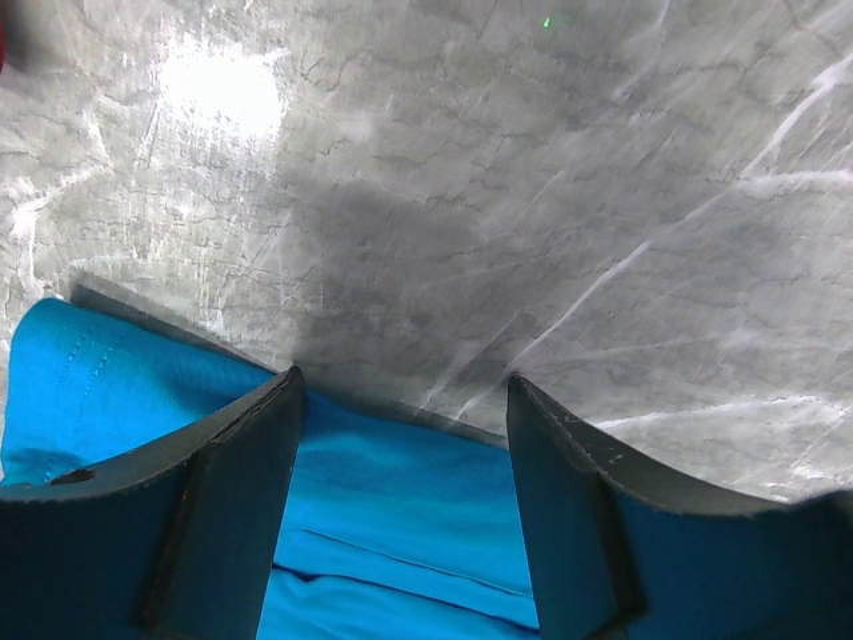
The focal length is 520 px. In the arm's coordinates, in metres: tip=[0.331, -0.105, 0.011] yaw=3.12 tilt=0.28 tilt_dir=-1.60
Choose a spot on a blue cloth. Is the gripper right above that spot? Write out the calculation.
Blue cloth: at (401, 546)
Where the gripper would land: (404, 379)
Offset right in the image ≈ -0.001 m
Offset up in the image ≈ -0.074 m
Image right, in the arm's axes = (cos(yaw), sin(yaw)) = (cos(3.12), sin(3.12)) = (-1.000, 0.022)
Image up, in the arm's axes = (-sin(yaw), cos(yaw)) = (-0.022, -1.000)
Move = offset right × image right + offset up × image up = -0.001 × (-1.000, 0.022) + (-0.074) × (-0.022, -1.000) = (0.003, 0.074) m
Goal = tip + move = (0.331, -0.105) + (0.003, 0.074) = (0.334, -0.031) m
Distance to move = √(0.003² + 0.074²) = 0.074 m
Lined up (within 0.02 m)? 0.074 ≥ 0.02, so no
